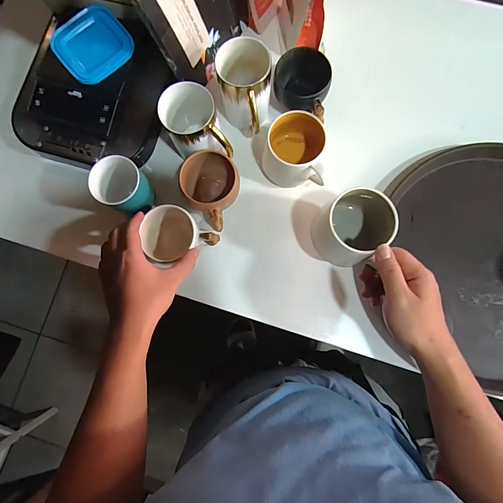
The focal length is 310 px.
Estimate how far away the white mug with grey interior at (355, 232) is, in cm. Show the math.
Opposite edges: (316, 251), (393, 202)
True span ≈ 11.2 cm
Apparent span = √((393 − 316)² + (251 − 202)²) = 91 px
Depth = focal length × true span ÷ apparent span = 310 × 11.2 ÷ 91 = 38.2 cm
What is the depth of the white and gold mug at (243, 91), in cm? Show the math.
Opposite edges: (242, 36), (242, 132)
True span ≈ 13.9 cm
Apparent span = 132 − 36 = 96 px
Depth = focal length × true span ÷ apparent span = 310 × 13.9 ÷ 96 = 44.9 cm
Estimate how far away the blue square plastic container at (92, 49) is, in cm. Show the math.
Opposite edges: (63, 66), (121, 22)
True span ≈ 10.3 cm
Apparent span = √((121 − 63)² + (66 − 22)²) = 73 px
Depth = focal length × true span ÷ apparent span = 310 × 10.3 ÷ 73 = 43.7 cm
